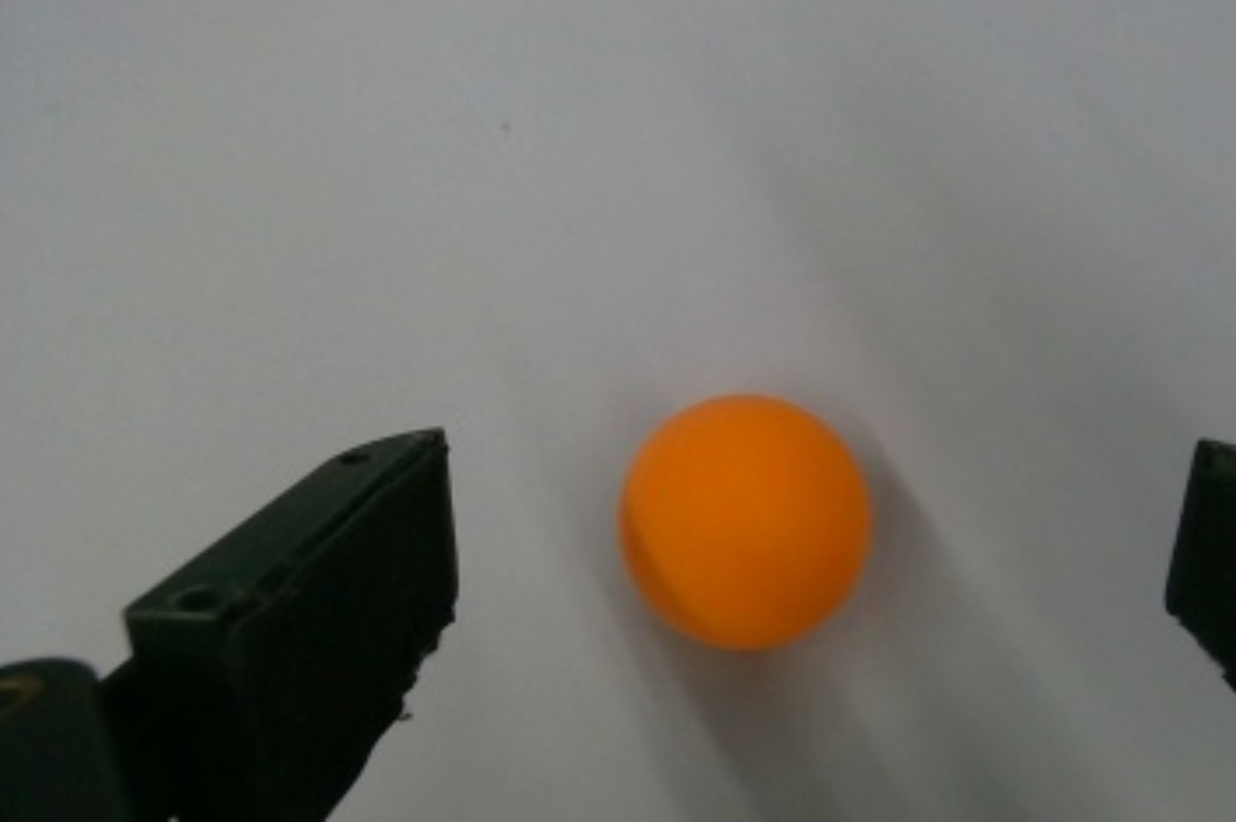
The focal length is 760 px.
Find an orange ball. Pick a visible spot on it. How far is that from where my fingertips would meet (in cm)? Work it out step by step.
Where the fingertips would meet: pixel (793, 460), depth ~ 11.2 cm
Orange ball: pixel (747, 522), depth ~ 10.6 cm
Forward = object depth - fingertip depth = 10.6 - 11.2 = -0.6 cm
Right of the fingertips ~ -0.7 cm
Down from the fingertips ~ 0.8 cm
Straight-line distance = sqrt(forward**2 + right**2 + down**2) = sqrt((-0.6)**2 + (-0.7)**2 + 0.8**2) = 1.2 cm
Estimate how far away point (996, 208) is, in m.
0.158
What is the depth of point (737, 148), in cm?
16.3
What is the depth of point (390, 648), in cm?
7.6
